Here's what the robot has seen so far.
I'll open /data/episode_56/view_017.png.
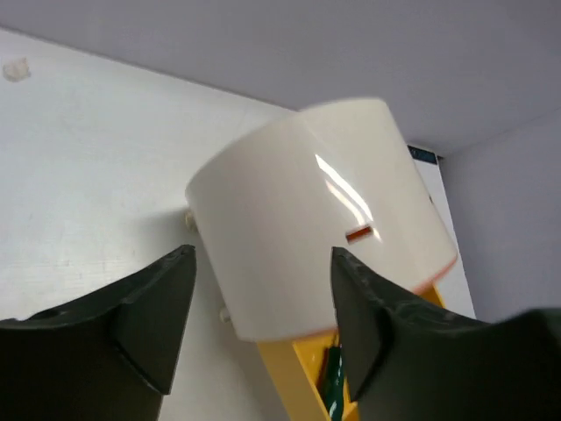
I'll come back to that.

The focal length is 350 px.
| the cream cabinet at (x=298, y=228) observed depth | 0.264 meters. |
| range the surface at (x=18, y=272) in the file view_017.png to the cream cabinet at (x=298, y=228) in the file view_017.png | 0.286 meters. |
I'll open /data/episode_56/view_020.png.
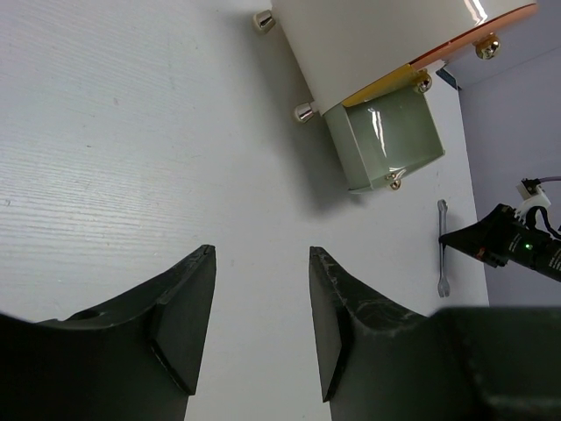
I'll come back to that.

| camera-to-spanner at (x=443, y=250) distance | 0.644 meters. |
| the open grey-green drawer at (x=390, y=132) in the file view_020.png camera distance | 0.452 meters. |
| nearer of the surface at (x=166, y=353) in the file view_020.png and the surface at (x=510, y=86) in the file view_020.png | The surface at (x=166, y=353) in the file view_020.png. |
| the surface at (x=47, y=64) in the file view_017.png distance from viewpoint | 0.407 meters. |
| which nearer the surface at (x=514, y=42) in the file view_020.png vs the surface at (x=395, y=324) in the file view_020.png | The surface at (x=395, y=324) in the file view_020.png. |
